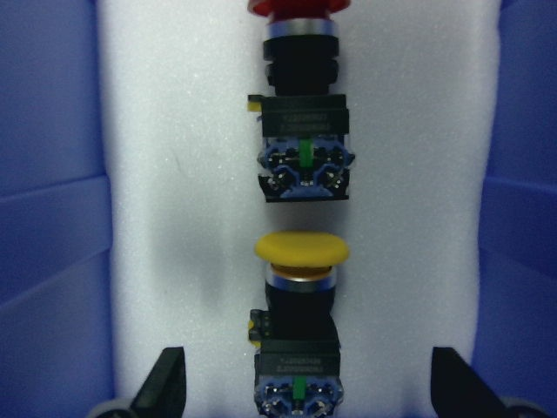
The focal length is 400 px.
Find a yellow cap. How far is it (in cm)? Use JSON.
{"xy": [291, 248], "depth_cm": 16.2}
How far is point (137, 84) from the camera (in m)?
0.17
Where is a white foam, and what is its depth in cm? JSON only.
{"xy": [183, 63], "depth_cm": 17.5}
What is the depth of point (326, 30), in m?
0.14
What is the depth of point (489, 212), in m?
0.18
